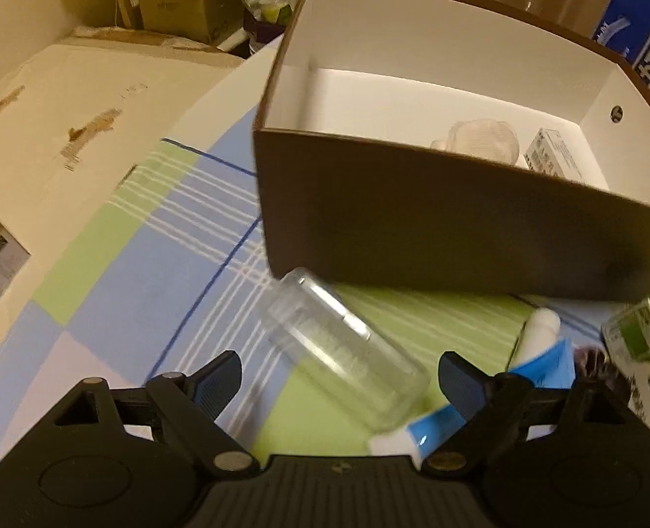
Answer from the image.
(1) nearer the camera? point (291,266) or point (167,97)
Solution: Point (291,266).
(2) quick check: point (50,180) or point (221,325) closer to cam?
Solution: Point (221,325).
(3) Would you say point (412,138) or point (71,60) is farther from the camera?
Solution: Point (71,60).
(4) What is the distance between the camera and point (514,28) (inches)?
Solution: 10.5 in.
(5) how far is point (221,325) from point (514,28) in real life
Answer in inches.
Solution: 14.5 in.
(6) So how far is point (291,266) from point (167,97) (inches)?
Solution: 29.4 in.
